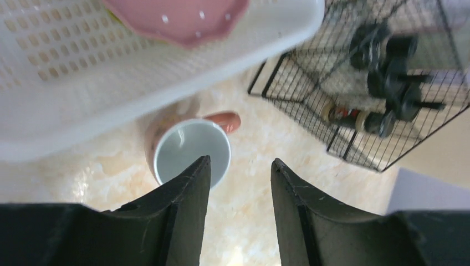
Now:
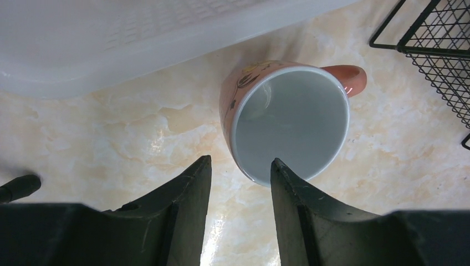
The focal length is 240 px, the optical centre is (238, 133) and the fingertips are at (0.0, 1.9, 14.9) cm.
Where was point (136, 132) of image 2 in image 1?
[74, 179]
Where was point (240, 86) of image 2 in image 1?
[156, 134]
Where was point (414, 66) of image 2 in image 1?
[276, 105]
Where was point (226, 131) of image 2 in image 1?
[151, 165]
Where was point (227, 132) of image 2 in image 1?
[151, 166]
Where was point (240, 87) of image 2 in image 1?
[156, 135]
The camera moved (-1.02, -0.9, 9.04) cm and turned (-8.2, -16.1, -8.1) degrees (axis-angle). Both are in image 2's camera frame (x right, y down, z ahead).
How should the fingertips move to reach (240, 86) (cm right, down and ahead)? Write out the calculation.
In image 1: (156, 134)
Lens distortion: small
Without the rotation = (156, 134) rotated by (8.2, 16.1, 8.1) degrees = (229, 94)
Disparity in x = 229 - 240 = -11 px
Pixels from centre = 229 - 238 = -9 px
Depth = (focal length * move right - pixels from centre * move ahead) / disparity = (240 * (-1.02) - (-9) * 9.04) / (-11) = (-244.8 - (-81.36)) / (-11) = -163.44 / (-11) = 14.9 cm
Right of the camera = (x - centre x) * depth / focal length = (240 - 238) * 14.9 / 240 = 0.1 cm
Down from the camera = (y - centre y) * depth / focal length = (86 - 133) * 14.9 / 240 = -2.9 cm
From the fingertips = (right, down, depth) - fingertips = (0.1, -2.9, 14.9) - (0.0, 1.9, 14.9) = (0.1, -4.8, 0.0) cm
If I closed now, would that point be between the fingertips? no
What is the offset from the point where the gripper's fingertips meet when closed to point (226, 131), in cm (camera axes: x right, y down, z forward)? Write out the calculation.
In image 1: (151, 165)
Lens distortion: small
Without the rotation = (151, 165) rotated by (8.2, 16.1, 8.1) degrees = (221, 122)
Disparity in y = 122 - 131 = -9 px, too small to triangulate
Estimated depth ~ 14.5 cm
Right of the camera = (x - centre x) * depth / focal length = (226 - 238) * 14.5 / 240 = -0.7 cm
Down from the camera = (y - centre y) * depth / focal length = (131 - 133) * 14.5 / 240 = -0.1 cm
From the fingertips = (right, down, depth) - fingertips = (-0.7, -0.1, 14.5) - (0.0, 1.9, 14.9) = (-0.7, -2.0, -0.4) cm
If I closed now, would that point be between the fingertips? maybe
